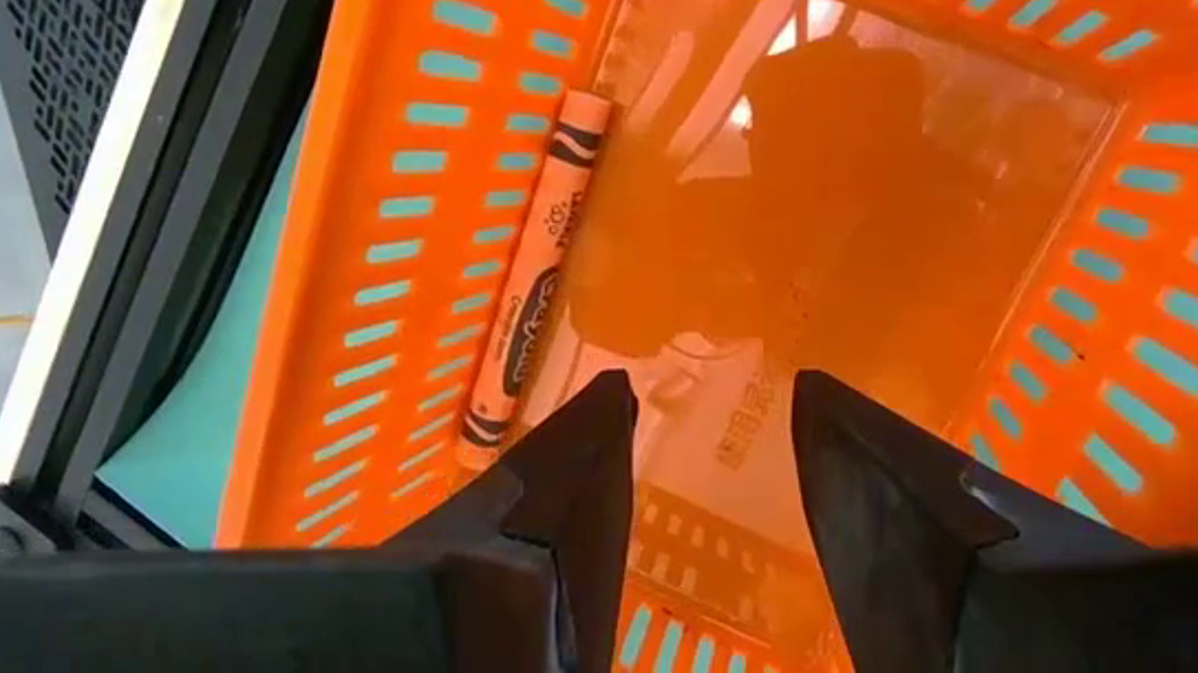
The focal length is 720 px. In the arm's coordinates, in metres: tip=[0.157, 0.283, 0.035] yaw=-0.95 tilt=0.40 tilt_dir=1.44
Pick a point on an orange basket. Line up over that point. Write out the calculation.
Orange basket: at (1170, 276)
Going straight down, the gripper lands at: (744, 371)
Offset right in the picture ≈ 0.061 m
Offset up in the picture ≈ 0.022 m
Picture right, in the arm's axes = (cos(yaw), sin(yaw)) = (cos(-0.95), sin(-0.95)) = (0.582, -0.813)
Picture up, in the arm's axes = (-sin(yaw), cos(yaw)) = (0.813, 0.582)
Move = offset right * picture right + offset up * picture up = 0.061 * (0.582, -0.813) + 0.022 * (0.813, 0.582) = (0.053, -0.037) m
New position = tip + move = (0.157, 0.283) + (0.053, -0.037) = (0.210, 0.246) m
Length of the move = sqrt(0.053^2 + (-0.037)^2) = 0.065 m
Lined up already (within 0.02 m)? 0.065 >= 0.02, so no
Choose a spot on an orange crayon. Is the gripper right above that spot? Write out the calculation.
Orange crayon: at (523, 276)
Going straight down, the gripper lands at: (744, 371)
Offset right in the picture ≈ -0.040 m
Offset up in the picture ≈ 0.019 m
Picture right, in the arm's axes = (cos(yaw), sin(yaw)) = (cos(-0.95), sin(-0.95)) = (0.582, -0.813)
Picture up, in the arm's axes = (-sin(yaw), cos(yaw)) = (0.813, 0.582)
Move = offset right * picture right + offset up * picture up = -0.040 * (0.582, -0.813) + 0.019 * (0.813, 0.582) = (-0.008, 0.044) m
New position = tip + move = (0.157, 0.283) + (-0.008, 0.044) = (0.149, 0.327) m
Length of the move = sqrt((-0.008)^2 + 0.044^2) = 0.045 m
Lined up (within 0.02 m)? 0.045 >= 0.02, so no
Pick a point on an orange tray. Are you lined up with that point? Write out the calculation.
Orange tray: at (411, 210)
Going straight down, the gripper lands at: (744, 371)
Offset right in the picture ≈ -0.041 m
Offset up in the picture ≈ 0.030 m
Picture right, in the arm's axes = (cos(yaw), sin(yaw)) = (cos(-0.95), sin(-0.95)) = (0.582, -0.813)
Picture up, in the arm's axes = (-sin(yaw), cos(yaw)) = (0.813, 0.582)
Move = offset right * picture right + offset up * picture up = -0.041 * (0.582, -0.813) + 0.030 * (0.813, 0.582) = (0.001, 0.051) m
New position = tip + move = (0.157, 0.283) + (0.001, 0.051) = (0.158, 0.334) m
Length of the move = sqrt(0.001^2 + 0.051^2) = 0.051 m
Lined up (within 0.02 m)? 0.051 >= 0.02, so no
